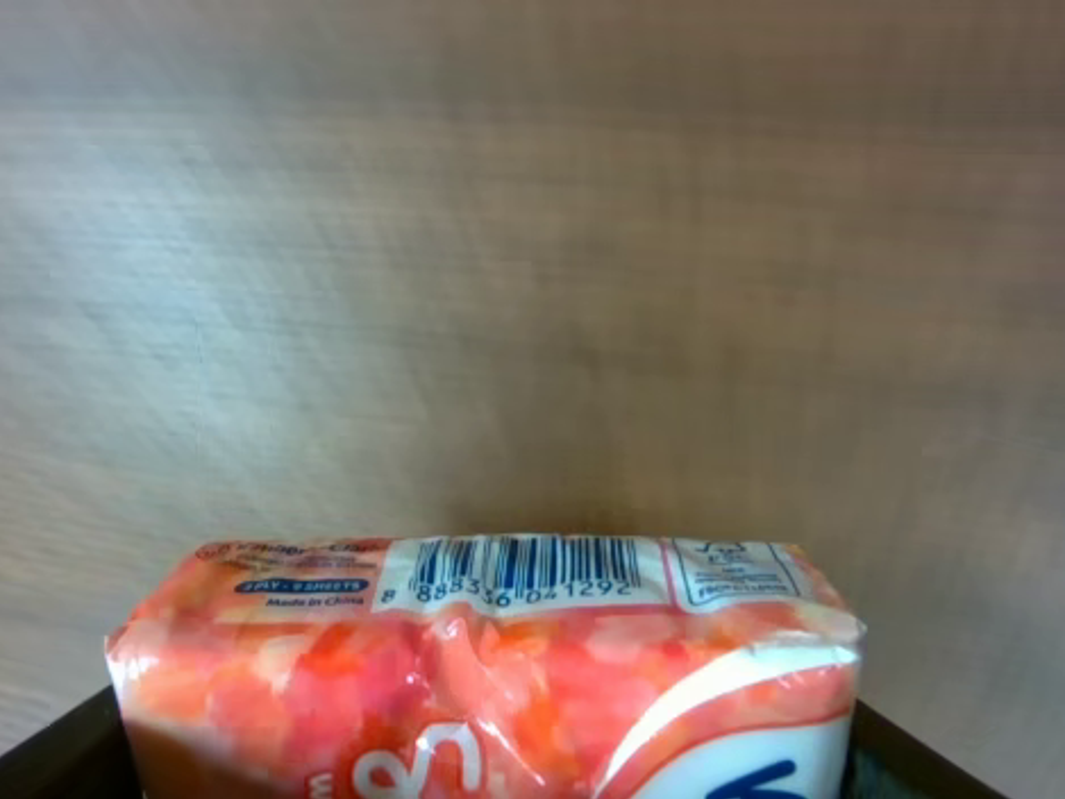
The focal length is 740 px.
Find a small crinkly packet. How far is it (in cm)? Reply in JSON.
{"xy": [527, 673], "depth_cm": 6.7}
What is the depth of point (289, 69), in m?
0.131
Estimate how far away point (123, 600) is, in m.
0.140
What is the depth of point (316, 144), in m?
0.130
